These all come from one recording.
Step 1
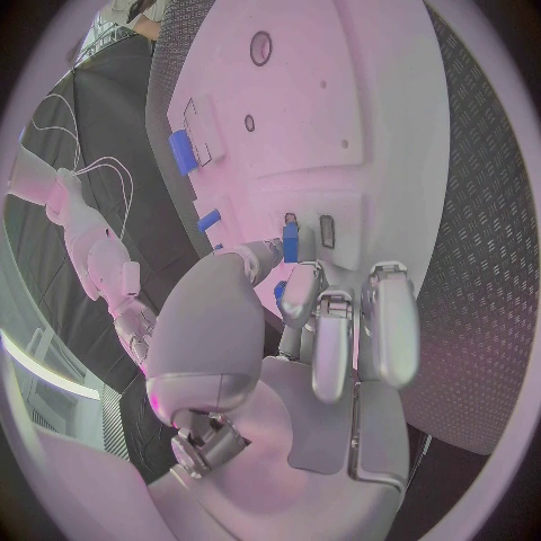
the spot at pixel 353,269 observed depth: 114 millimeters
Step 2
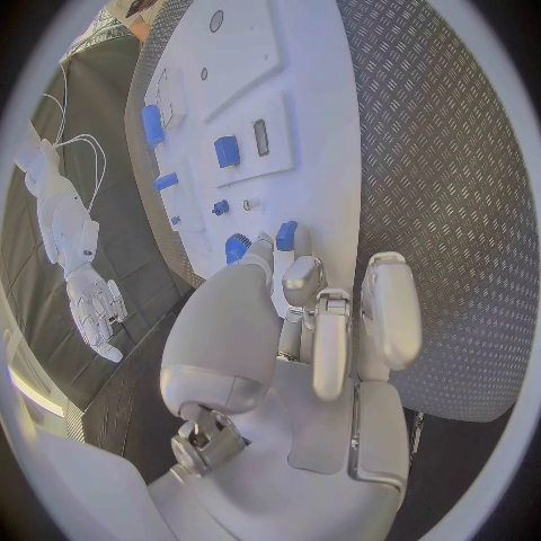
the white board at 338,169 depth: 98 millimeters
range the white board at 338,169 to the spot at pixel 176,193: 276 millimeters
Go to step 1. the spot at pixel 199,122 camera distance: 130 millimeters
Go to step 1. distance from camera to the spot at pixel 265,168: 124 millimeters
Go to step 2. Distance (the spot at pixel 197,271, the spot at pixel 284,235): 334 millimeters
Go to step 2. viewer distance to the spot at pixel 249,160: 128 millimeters
